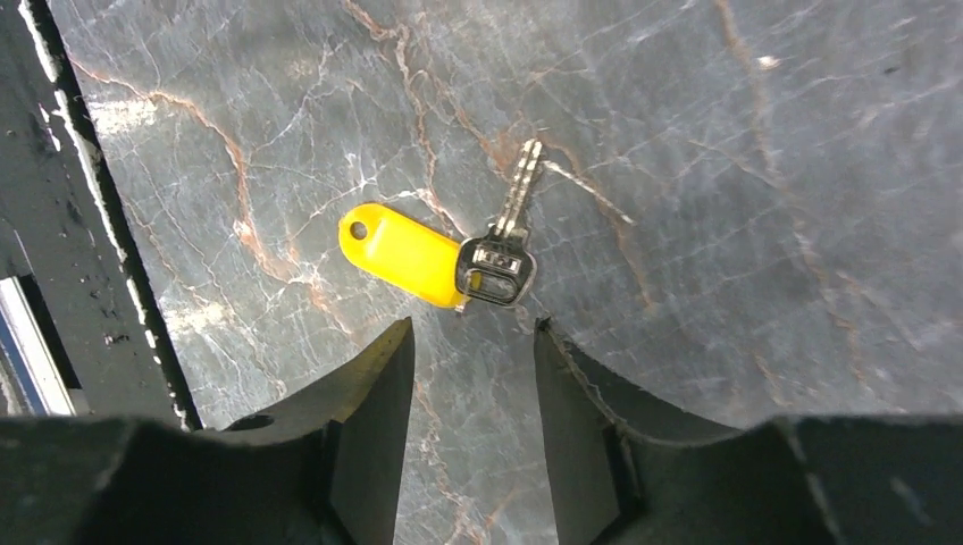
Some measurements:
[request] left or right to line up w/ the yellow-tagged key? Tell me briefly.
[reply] Confirmed: left.
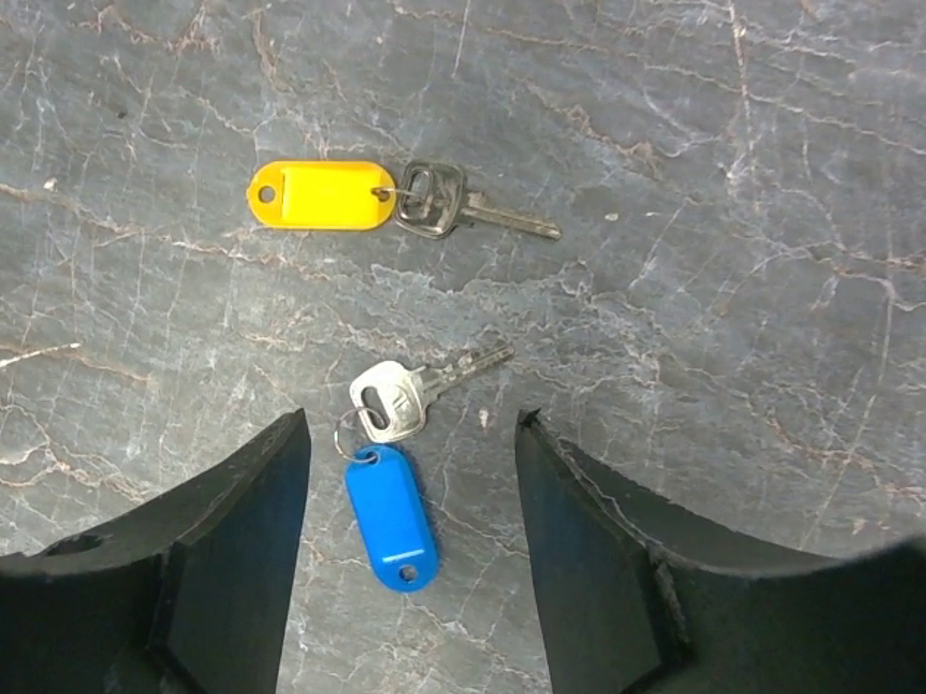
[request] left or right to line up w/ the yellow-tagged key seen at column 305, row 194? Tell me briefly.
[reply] Confirmed: left.
